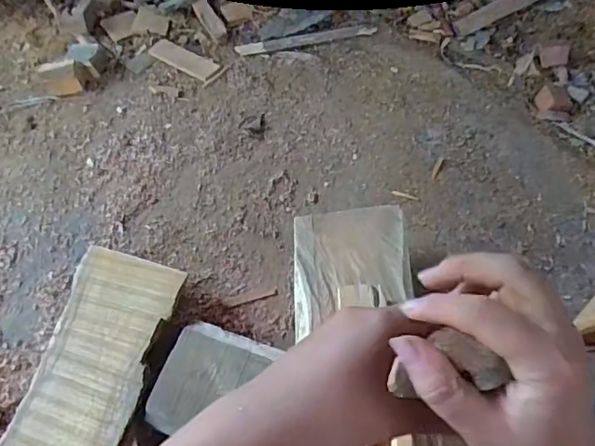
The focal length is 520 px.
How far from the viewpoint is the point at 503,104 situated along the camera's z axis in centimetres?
85.4

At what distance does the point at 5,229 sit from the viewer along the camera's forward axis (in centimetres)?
76.5

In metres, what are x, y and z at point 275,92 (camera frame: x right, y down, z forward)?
(-0.038, -0.223, 0.897)

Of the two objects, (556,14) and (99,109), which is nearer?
(99,109)

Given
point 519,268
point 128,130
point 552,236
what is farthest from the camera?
point 128,130

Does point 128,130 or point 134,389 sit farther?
point 128,130

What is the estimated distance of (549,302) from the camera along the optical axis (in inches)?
9.32

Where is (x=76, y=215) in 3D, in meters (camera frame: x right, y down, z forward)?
(-0.327, -0.012, 0.774)

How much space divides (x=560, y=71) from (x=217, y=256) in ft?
2.16

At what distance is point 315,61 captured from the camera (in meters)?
0.94

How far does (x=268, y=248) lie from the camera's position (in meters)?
0.72

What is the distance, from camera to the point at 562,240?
0.70 m

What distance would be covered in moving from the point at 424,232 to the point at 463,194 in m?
0.09

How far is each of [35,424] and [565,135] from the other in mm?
826

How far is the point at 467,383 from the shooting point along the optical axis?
23.3 centimetres

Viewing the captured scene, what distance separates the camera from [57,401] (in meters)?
0.58

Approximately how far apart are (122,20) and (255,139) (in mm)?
417

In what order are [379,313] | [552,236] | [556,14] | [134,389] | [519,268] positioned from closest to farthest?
[519,268] < [379,313] < [134,389] < [552,236] < [556,14]

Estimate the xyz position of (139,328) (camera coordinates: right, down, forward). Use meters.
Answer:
(-0.185, 0.124, 0.611)

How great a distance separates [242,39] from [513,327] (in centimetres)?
86.8

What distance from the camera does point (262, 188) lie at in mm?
779

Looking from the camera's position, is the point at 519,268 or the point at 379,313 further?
the point at 379,313

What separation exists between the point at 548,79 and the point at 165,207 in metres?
0.67
